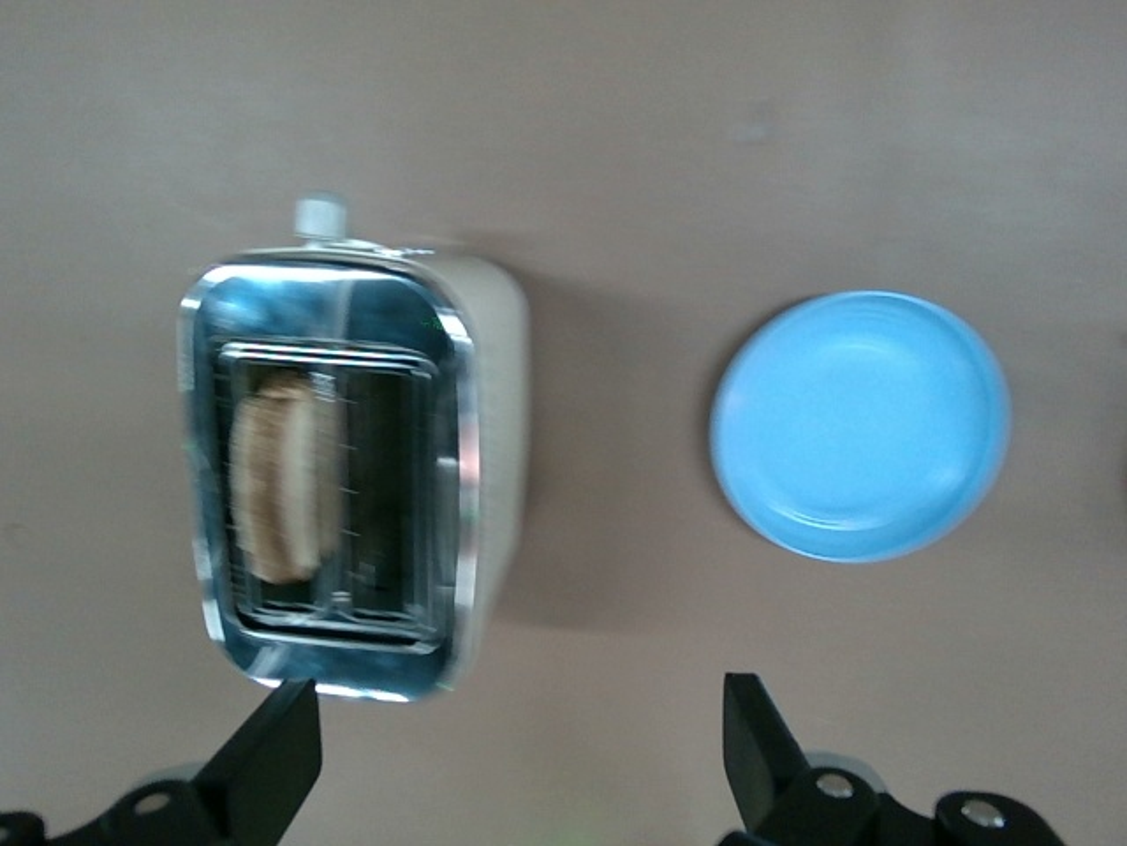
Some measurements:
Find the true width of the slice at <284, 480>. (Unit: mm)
About 55 millimetres

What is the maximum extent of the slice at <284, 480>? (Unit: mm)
About 104 millimetres

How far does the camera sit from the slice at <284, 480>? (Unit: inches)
About 12.4 inches

